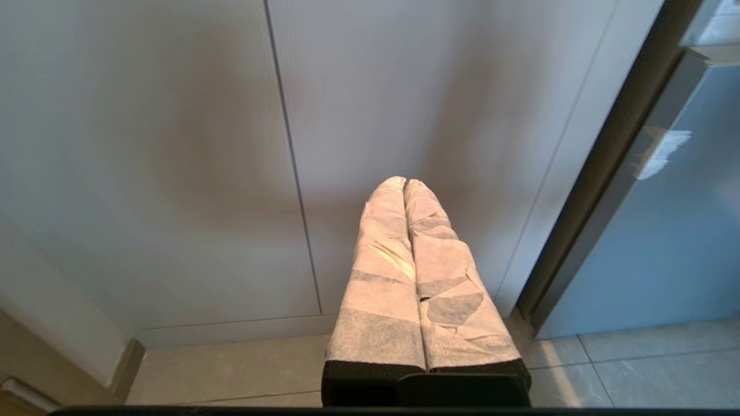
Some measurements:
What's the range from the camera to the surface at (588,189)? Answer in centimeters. The depth is 73.8 centimeters.
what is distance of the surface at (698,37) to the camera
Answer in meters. Roughly 0.518 meters.
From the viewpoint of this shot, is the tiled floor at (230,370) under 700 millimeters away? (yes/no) No.
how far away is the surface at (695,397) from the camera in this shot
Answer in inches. 36.8 inches, roughly.
